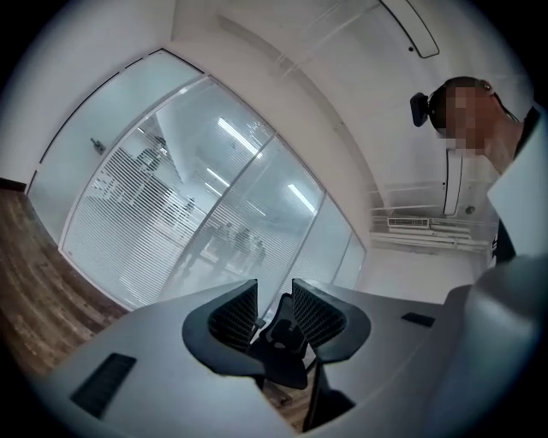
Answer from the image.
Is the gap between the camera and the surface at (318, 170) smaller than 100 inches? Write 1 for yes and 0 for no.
1
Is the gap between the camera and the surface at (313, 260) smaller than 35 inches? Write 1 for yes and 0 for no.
0
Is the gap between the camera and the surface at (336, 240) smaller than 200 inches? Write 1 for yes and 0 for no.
1
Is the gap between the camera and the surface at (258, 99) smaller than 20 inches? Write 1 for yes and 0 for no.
0
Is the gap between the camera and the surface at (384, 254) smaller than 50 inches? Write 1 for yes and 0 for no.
0
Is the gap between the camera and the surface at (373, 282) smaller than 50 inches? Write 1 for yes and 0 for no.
0
